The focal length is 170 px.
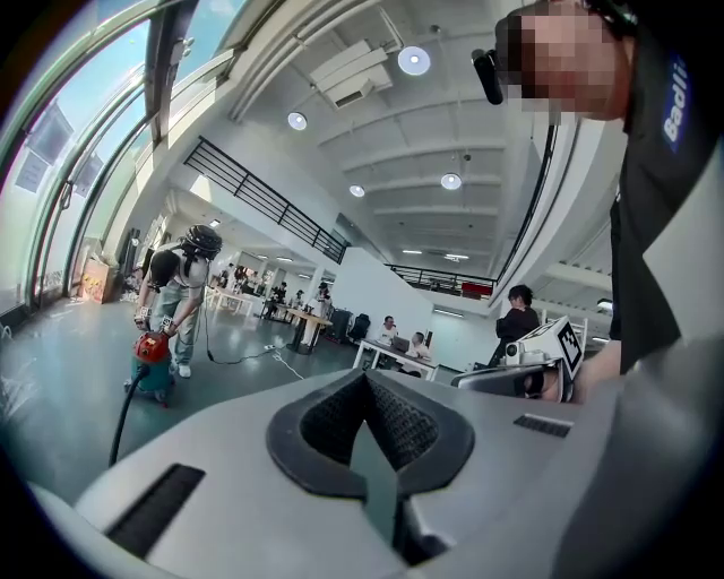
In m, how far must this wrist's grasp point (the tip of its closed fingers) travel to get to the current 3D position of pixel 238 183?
5.539

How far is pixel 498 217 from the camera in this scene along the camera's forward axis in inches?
204.50

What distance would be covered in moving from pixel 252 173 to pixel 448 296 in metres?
7.431

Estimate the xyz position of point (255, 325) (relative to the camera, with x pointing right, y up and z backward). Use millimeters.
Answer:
(-2736, -976, -3916)

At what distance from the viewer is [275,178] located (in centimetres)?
430.7

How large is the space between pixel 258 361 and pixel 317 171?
608.7 centimetres

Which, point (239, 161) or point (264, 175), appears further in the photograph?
point (264, 175)

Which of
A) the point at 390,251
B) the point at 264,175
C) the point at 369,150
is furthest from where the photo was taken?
the point at 390,251

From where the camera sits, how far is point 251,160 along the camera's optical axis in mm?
3587

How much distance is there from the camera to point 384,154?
483.7cm

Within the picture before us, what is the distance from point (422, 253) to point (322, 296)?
7.870m

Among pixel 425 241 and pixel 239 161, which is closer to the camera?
pixel 239 161

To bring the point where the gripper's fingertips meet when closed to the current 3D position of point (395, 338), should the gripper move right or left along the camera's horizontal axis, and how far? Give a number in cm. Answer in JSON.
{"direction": "right", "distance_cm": 56.0}

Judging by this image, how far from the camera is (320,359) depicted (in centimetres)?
328.2

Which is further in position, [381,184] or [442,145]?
[381,184]

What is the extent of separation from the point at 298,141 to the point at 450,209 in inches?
239.51

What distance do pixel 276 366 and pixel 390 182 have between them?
6836 mm

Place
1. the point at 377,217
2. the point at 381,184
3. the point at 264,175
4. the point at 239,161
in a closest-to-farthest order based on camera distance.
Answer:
the point at 239,161
the point at 264,175
the point at 381,184
the point at 377,217

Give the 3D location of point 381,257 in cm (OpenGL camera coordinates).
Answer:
(118.3, 181.5, -1027.3)

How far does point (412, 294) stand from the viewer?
5.281m

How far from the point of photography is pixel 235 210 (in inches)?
142.79

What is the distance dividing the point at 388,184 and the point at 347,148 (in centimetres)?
203.9

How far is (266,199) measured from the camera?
14.095ft

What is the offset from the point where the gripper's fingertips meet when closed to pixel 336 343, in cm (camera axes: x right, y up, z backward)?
(-82.8, -174.0, -516.4)

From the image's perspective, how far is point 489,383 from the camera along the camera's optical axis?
129 millimetres

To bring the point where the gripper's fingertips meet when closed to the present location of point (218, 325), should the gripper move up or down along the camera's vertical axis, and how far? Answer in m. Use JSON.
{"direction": "down", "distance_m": 0.701}

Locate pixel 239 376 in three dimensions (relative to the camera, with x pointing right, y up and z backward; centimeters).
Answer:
(-140.9, -102.3, -158.7)
